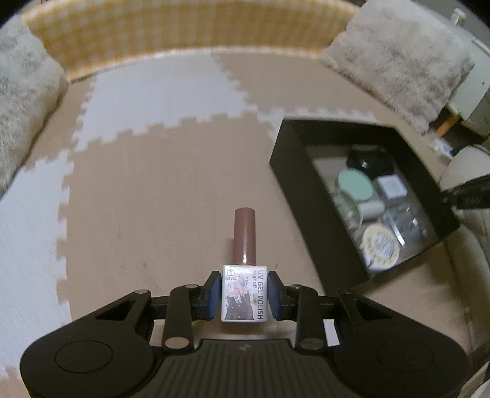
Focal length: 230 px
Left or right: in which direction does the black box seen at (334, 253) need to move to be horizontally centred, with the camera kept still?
left

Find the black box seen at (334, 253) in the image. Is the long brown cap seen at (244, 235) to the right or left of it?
left

